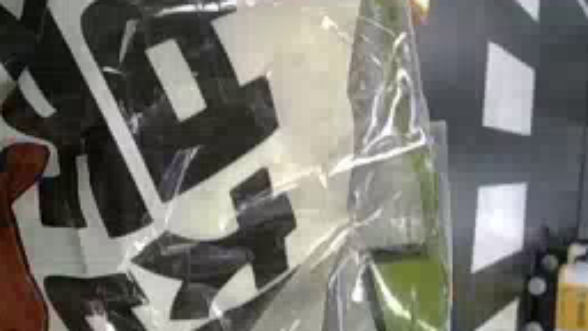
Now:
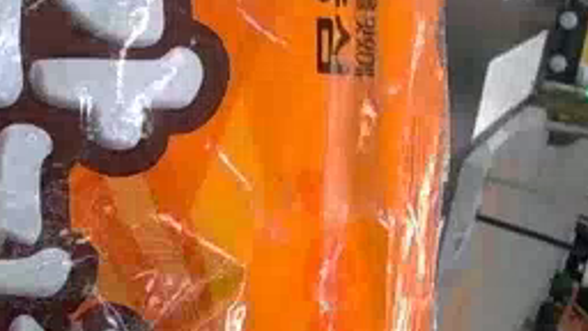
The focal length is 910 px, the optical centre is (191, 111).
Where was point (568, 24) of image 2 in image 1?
[537, 289]
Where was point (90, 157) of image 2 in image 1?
out of view
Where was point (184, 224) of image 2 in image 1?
out of view
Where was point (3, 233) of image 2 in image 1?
out of view
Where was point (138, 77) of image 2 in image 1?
out of view
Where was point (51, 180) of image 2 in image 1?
out of view
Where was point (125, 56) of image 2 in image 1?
out of view
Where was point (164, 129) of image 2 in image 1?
out of view
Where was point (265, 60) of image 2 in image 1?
out of view
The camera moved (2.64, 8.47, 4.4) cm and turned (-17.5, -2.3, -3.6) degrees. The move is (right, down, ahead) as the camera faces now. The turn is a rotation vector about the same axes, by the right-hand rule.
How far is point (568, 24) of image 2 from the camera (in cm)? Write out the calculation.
In image 1: (537, 289)
Lens distortion: small
Without the rotation = (537, 289) rotated by (17.5, 2.3, 3.6) degrees = (571, 32)
Shift in y = 32 - 24 = 8 px, too small to triangulate
Estimated depth ≈ 699.7 cm
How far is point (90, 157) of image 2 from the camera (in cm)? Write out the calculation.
In image 1: out of view, so can't triangulate
Estimated depth ≈ 15.7 cm
